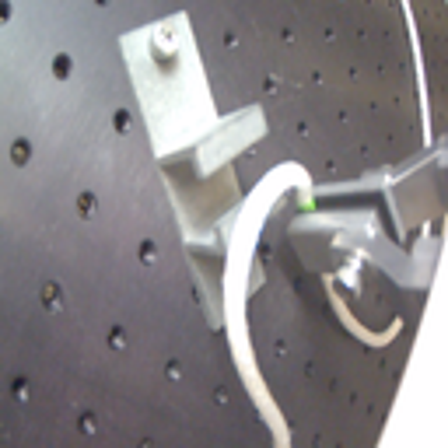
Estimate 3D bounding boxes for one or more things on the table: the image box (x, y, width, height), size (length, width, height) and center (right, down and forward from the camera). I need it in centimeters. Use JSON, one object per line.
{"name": "silver metal bracket", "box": [119, 10, 151, 322], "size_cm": [8.3, 2.9, 2.7], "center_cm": [-0.3, -1.4, 12.0]}

